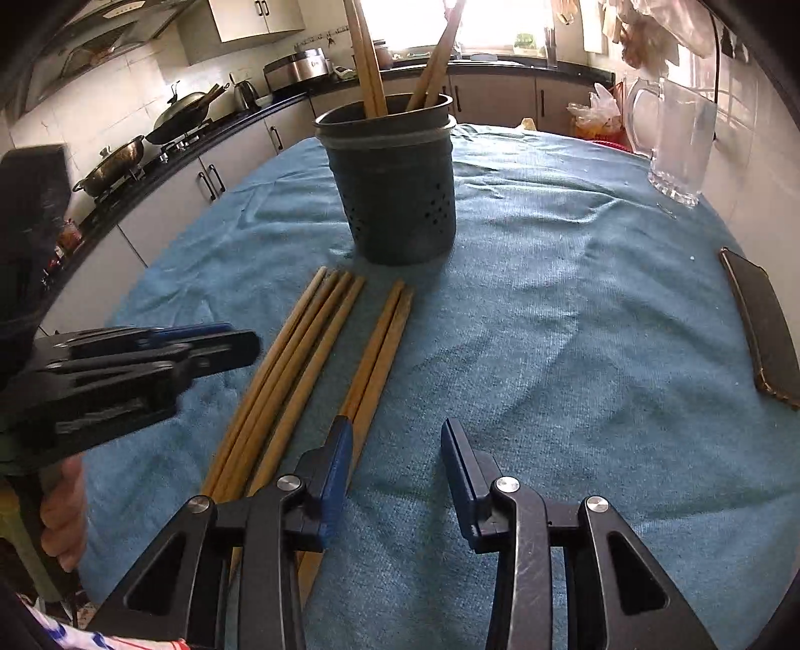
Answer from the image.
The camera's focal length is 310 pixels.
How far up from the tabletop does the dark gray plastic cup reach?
I'd say 98 mm.
